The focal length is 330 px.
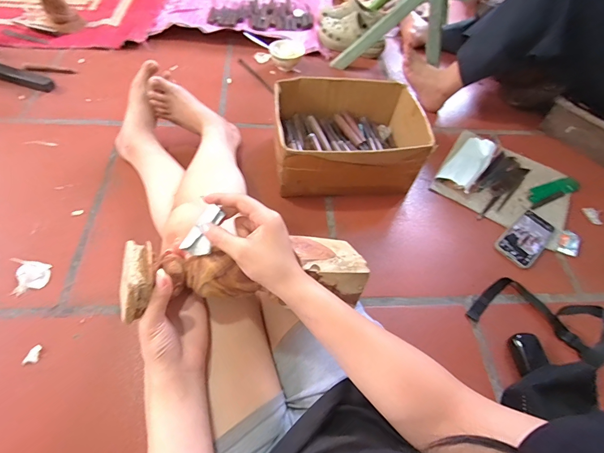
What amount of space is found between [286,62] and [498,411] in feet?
3.512

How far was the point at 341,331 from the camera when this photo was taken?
35.5cm

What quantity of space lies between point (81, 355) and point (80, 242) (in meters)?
0.226

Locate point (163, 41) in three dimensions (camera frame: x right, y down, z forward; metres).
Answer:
(-0.468, -0.624, 1.120)

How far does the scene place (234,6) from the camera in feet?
4.395

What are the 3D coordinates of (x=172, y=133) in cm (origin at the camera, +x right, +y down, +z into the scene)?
(-34.5, -24.8, 88.3)

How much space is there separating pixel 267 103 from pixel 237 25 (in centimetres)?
47.4

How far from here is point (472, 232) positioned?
0.778 metres

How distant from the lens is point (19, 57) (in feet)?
3.426

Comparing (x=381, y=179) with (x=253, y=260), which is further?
(x=381, y=179)

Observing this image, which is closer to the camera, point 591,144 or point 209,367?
point 209,367

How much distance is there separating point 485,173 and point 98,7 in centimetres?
148.2

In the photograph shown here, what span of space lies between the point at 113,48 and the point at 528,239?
133.5 cm

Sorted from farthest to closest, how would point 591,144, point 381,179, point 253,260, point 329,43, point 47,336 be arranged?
point 329,43
point 591,144
point 381,179
point 47,336
point 253,260

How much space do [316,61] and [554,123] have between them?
76.4 centimetres

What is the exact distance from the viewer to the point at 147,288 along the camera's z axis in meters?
0.336

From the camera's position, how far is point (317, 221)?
76.1 cm

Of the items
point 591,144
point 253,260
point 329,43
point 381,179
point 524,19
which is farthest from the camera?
point 329,43

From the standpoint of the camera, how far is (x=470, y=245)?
0.757 metres

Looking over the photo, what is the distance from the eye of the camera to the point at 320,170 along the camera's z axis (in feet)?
2.285

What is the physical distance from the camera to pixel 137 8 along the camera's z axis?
1.253 m

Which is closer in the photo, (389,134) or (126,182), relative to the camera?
(126,182)

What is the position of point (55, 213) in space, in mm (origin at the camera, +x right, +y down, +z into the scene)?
(-533, -29, 718)
